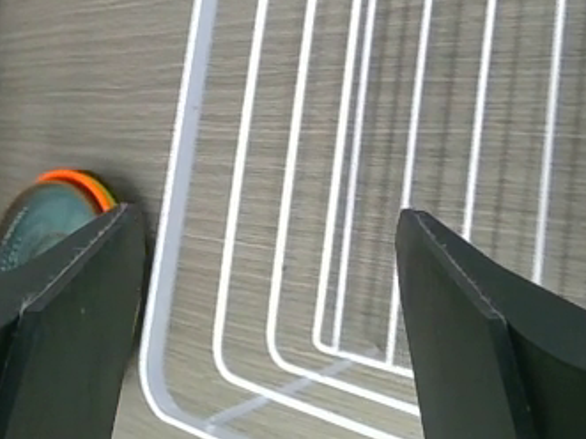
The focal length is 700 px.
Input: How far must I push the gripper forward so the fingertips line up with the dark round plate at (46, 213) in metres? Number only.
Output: 0.189
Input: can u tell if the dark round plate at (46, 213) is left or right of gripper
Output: left
